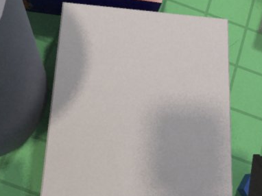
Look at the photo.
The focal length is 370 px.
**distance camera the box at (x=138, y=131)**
171 millimetres

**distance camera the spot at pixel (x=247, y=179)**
197 millimetres

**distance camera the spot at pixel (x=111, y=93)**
174 millimetres

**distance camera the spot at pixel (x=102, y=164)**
166 millimetres

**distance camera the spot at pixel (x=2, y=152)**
181 millimetres

